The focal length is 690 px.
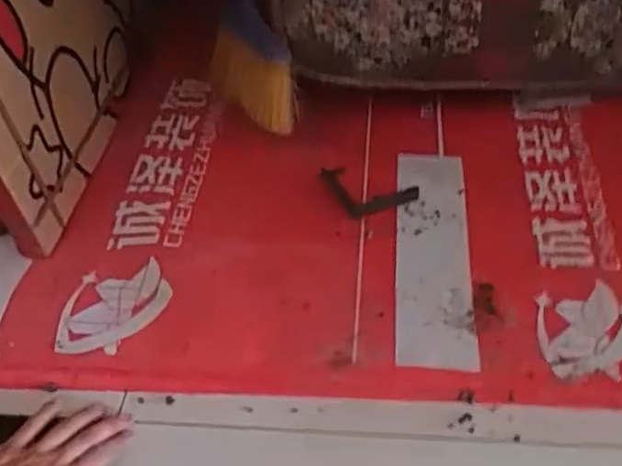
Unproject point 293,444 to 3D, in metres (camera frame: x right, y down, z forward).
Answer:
(-0.016, 0.196, 0.631)

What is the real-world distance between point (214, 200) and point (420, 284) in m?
0.274

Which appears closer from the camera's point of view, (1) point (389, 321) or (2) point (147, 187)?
(1) point (389, 321)

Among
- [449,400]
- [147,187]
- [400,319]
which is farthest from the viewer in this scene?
[147,187]

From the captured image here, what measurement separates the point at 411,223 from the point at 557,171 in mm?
192

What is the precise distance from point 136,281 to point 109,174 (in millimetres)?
191

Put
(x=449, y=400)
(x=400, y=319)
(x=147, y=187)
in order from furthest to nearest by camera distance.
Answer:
(x=147, y=187)
(x=400, y=319)
(x=449, y=400)

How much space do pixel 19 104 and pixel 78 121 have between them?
15.2cm

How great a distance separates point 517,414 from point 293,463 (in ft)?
0.694

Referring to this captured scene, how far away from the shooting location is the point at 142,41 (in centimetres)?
101.6

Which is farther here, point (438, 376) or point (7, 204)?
point (7, 204)

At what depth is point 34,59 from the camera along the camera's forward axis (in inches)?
30.13

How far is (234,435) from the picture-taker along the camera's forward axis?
0.640 m

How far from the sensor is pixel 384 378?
0.653 m

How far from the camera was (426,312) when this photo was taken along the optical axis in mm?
714

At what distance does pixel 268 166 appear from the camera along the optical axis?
898 millimetres

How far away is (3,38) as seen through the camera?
0.726 metres

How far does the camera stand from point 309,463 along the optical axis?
0.618m

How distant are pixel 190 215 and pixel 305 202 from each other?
0.137 metres

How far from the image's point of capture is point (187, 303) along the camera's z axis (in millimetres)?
750

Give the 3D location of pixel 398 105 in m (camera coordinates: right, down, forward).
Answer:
(0.114, -0.164, 0.910)

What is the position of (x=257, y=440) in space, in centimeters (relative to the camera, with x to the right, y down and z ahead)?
(-4.9, 19.3, 63.6)

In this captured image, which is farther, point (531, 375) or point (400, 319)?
point (400, 319)
